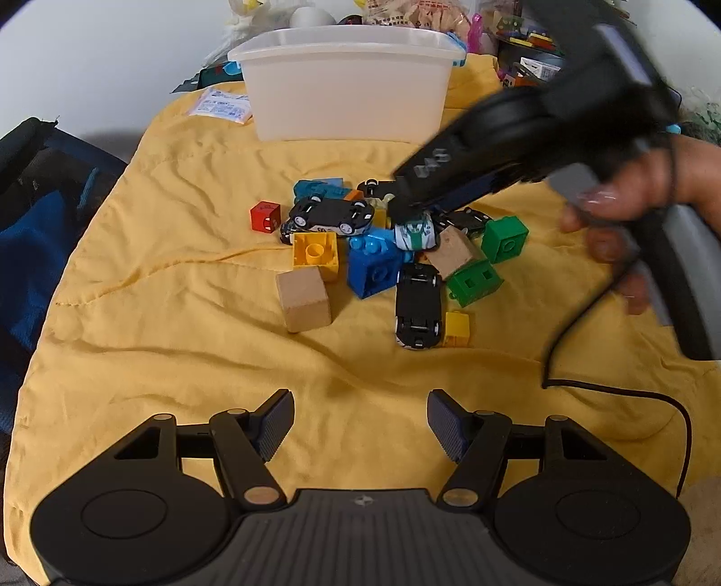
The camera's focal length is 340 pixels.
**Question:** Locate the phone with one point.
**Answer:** Can't see any phone.

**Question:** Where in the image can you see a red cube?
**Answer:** [265, 216]

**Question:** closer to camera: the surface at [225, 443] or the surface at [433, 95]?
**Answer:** The surface at [225, 443].

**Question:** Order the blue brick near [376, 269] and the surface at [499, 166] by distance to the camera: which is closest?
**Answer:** The surface at [499, 166].

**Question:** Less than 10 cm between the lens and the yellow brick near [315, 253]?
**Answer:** No.

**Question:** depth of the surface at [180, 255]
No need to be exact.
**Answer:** Roughly 26 cm.

